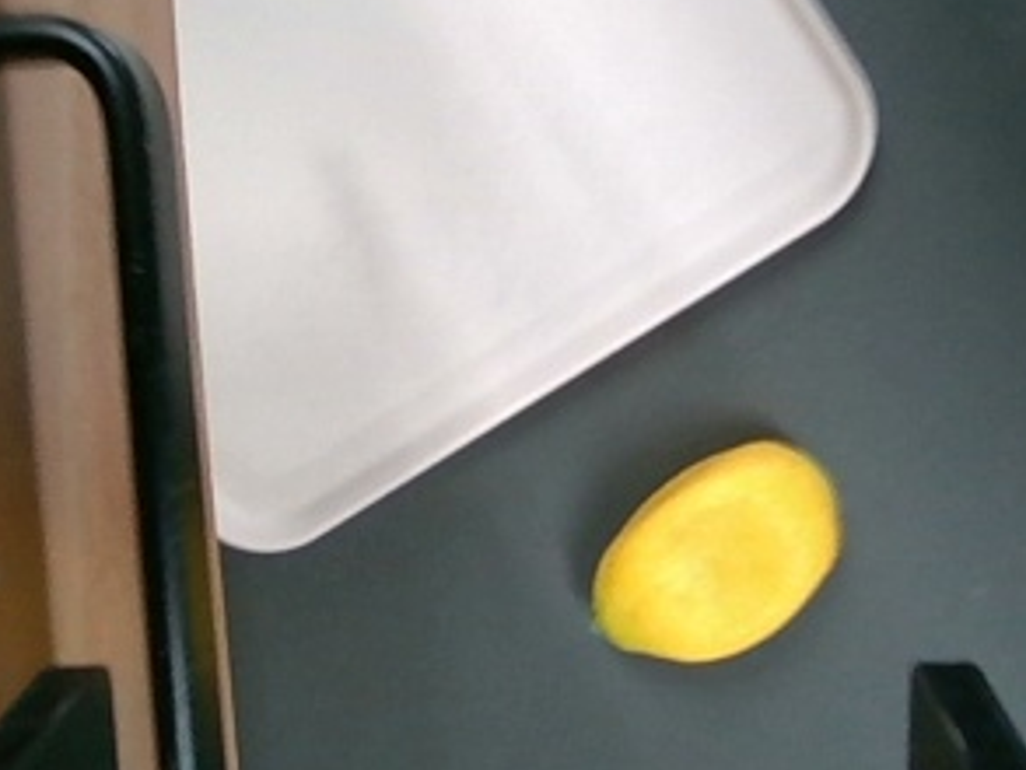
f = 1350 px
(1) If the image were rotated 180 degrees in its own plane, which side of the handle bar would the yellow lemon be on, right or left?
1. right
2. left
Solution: 2
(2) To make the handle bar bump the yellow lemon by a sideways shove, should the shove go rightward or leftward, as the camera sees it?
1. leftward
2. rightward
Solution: 2
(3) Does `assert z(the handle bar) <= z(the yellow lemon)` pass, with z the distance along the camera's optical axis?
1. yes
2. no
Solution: 1
